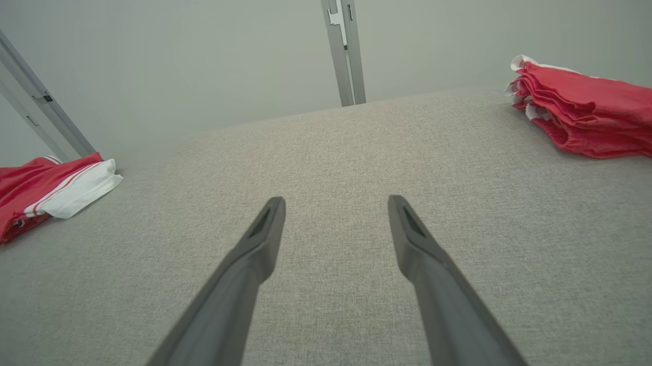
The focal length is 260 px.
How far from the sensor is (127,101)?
33.10 inches

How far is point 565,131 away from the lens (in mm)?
249

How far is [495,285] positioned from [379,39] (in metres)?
0.669

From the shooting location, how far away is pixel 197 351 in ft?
0.176

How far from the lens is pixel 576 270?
0.168 m

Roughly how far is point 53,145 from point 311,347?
112.9 centimetres

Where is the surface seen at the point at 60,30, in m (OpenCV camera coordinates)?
(-0.777, -0.448, 0.707)

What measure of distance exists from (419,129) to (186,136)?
0.457 meters

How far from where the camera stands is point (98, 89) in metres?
0.819

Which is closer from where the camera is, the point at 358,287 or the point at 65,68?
the point at 358,287

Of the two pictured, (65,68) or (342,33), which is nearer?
(342,33)

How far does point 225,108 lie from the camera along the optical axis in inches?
32.57

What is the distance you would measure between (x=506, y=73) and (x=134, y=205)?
0.885 metres

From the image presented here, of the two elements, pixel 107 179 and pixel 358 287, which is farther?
pixel 107 179

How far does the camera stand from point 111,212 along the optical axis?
345 mm

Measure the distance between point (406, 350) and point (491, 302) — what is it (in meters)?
0.065

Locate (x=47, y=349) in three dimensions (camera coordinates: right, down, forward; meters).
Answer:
(-0.255, 0.152, 0.218)

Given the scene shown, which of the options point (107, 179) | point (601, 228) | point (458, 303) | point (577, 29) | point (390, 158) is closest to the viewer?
point (458, 303)

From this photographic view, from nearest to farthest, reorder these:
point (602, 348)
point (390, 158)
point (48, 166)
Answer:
point (602, 348) → point (390, 158) → point (48, 166)

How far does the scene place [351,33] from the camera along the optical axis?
0.670 m

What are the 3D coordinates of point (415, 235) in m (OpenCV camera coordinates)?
(0.030, 0.018, 0.086)

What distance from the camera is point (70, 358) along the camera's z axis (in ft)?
0.681

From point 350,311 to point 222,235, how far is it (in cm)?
15.0
